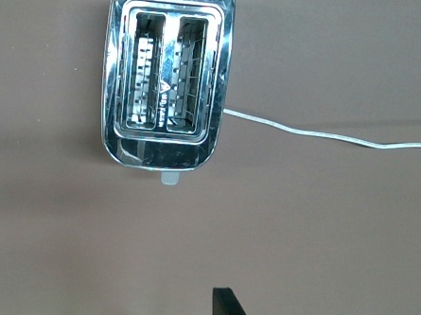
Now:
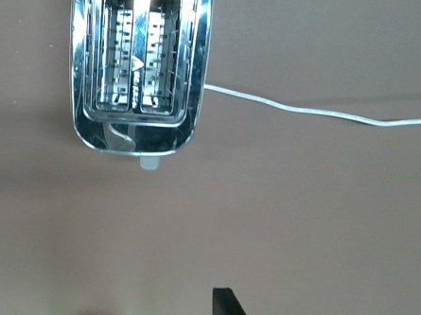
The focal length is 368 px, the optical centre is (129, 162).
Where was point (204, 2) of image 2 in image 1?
[226, 33]
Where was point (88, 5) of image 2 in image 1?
[122, 33]
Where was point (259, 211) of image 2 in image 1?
[267, 228]
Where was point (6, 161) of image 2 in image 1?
[27, 176]
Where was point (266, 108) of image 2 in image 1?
[274, 130]
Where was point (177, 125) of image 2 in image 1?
[199, 143]
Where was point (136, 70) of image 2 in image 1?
[163, 93]
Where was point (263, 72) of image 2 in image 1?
[271, 97]
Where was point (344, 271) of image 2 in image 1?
[348, 287]
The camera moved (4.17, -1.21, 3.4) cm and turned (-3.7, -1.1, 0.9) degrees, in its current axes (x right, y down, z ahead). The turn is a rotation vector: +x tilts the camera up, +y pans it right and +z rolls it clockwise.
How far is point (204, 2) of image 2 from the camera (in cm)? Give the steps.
In image 1: (226, 33)
Lens distortion: small
With the camera's turn undone = (226, 33) rotated by (3.7, 1.1, -0.9) degrees = (234, 3)
Disparity in x = 234 - 204 = 30 px
Pixels from centre = 234 - 129 = 105 px
Depth = (focal length * move right - pixels from centre * move ahead) / disparity = (368 * 4.17 - 105 * 3.4) / 30 = (1534.56 - 357) / 30 = 1177.56 / 30 = 39.3 cm
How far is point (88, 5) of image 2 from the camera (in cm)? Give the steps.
In image 1: (122, 33)
Lens distortion: small
With the camera's turn undone = (122, 33) rotated by (3.7, 1.1, -0.9) degrees = (127, 6)
Disparity in x = 127 - 88 = 39 px
Pixels from centre = 127 - 129 = -2 px
Depth = (focal length * move right - pixels from centre * move ahead) / disparity = (368 * 4.17 - (-2) * 3.4) / 39 = (1534.56 - (-6.8)) / 39 = 1541.36 / 39 = 39.5 cm
